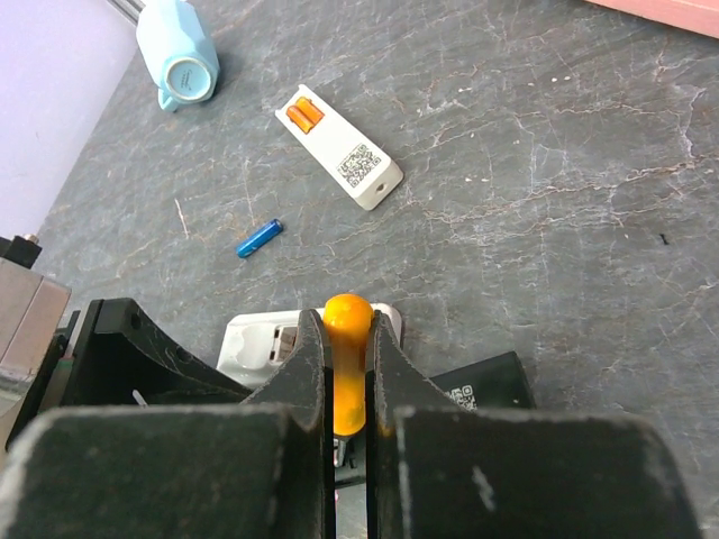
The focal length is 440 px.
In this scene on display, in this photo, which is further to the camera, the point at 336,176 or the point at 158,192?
the point at 158,192

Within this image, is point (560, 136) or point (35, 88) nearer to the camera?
point (560, 136)

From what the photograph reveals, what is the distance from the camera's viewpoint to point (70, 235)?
0.573 m

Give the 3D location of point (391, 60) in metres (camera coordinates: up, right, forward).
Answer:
(0.168, 0.027, 0.349)

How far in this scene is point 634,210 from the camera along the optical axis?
0.205m

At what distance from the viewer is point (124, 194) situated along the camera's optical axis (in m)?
0.529

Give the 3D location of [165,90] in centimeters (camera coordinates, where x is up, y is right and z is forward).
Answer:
(19.3, -20.6, 46.8)

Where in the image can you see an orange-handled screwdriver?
[346,365]

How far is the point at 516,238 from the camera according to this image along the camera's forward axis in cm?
23.2

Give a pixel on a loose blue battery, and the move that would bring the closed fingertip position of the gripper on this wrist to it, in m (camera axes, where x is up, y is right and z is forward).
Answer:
[258, 238], offset (0.042, -0.073, 0.187)

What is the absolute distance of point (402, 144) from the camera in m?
0.305

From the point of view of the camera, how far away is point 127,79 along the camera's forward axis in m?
0.703

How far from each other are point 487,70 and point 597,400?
0.216m

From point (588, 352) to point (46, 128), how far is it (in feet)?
2.703

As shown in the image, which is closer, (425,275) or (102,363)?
(102,363)

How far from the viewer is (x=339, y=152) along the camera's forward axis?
0.305 meters

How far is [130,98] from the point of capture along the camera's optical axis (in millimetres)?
655

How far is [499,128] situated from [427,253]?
89 millimetres

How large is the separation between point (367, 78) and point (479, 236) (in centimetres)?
18.7
